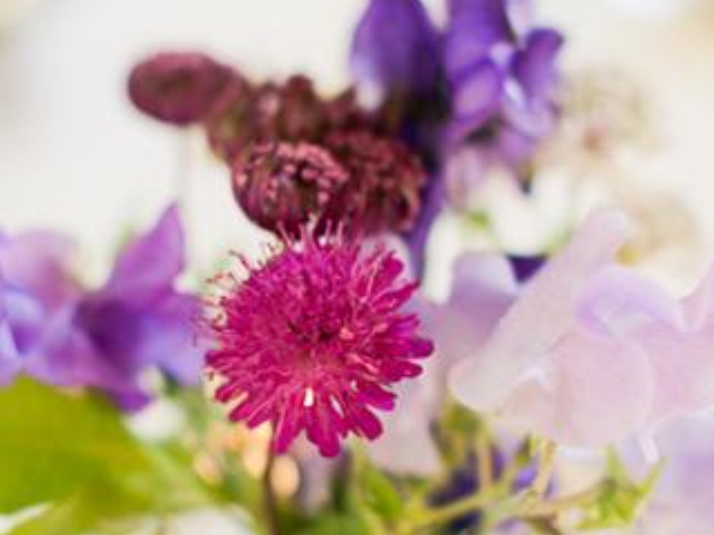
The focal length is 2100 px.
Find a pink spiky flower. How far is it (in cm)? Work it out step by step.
Location: (315, 339)
Opposite edges: (230, 413), (400, 266)
Span in the image = √((400 − 230)² + (413 − 266)²) = 225 px
Real span ≈ 2.7 cm
Depth = focal length × real span ÷ span in the image = 2100 × 2.7 ÷ 225 = 25.2 cm
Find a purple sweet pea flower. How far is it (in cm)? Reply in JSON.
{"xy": [462, 65], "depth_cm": 28.8}
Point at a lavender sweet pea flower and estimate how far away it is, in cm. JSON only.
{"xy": [610, 344], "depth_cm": 25.2}
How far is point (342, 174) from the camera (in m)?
0.27
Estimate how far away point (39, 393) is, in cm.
29.4
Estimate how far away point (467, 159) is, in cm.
29.5
